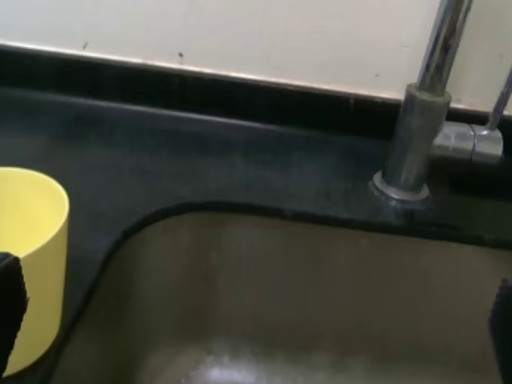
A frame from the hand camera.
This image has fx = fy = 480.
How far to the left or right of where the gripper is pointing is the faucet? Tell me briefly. Best guess: 0.103m to the right.
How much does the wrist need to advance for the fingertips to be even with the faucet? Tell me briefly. 0.214m from the fingertips.
